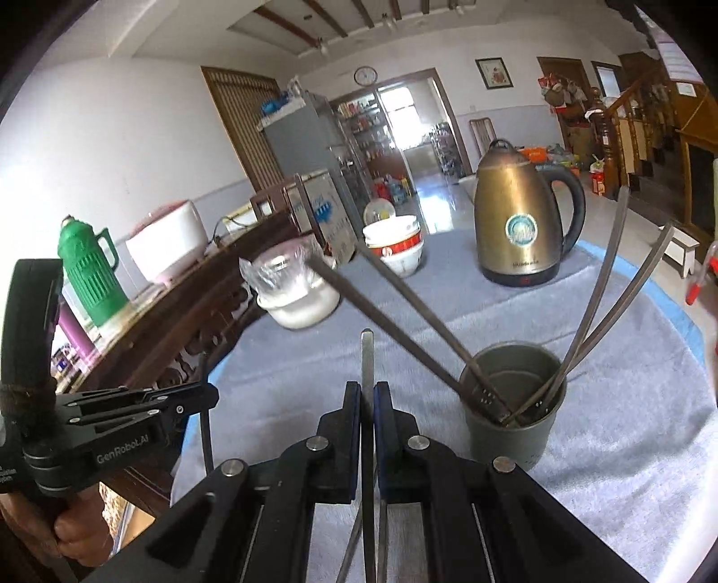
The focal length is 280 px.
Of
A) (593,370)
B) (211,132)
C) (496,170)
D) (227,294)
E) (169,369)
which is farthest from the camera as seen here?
(211,132)

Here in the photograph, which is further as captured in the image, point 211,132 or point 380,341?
point 211,132

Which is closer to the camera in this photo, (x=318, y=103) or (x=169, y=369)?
(x=169, y=369)

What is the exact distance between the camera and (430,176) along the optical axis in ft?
13.726

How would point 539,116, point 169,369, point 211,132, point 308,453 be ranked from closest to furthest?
point 308,453
point 169,369
point 211,132
point 539,116

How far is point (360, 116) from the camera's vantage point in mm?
3621

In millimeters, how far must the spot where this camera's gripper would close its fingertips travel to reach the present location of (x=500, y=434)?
99

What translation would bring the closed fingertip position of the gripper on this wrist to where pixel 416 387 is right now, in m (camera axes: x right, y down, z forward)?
(0.064, 0.048, 0.194)

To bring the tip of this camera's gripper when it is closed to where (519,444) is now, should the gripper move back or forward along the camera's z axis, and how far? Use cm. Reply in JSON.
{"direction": "forward", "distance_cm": 2.4}

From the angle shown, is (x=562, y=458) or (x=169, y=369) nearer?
(x=562, y=458)

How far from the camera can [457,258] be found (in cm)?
55.3

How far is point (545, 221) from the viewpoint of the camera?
33.9cm

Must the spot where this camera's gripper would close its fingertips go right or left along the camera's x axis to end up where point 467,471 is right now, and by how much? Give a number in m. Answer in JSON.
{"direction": "right", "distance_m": 0.029}

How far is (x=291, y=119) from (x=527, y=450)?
3.155 m

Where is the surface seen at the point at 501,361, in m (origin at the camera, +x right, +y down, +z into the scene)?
(0.115, 0.037, 0.208)

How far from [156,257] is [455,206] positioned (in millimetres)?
3176

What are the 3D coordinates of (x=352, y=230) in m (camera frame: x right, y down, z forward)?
(-0.107, -0.887, 2.724)

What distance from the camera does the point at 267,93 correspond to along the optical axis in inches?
101.54

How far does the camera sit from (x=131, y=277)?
115.5 centimetres

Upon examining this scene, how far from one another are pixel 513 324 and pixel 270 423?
367 millimetres

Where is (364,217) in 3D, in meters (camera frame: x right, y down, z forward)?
(0.015, -0.954, 2.534)

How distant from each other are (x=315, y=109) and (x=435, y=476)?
3109 mm

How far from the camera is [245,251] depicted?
0.720m

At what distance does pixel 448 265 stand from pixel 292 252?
1.024 ft

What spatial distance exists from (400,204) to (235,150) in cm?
254.3

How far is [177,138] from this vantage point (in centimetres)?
142.8

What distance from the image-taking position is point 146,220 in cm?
51.7
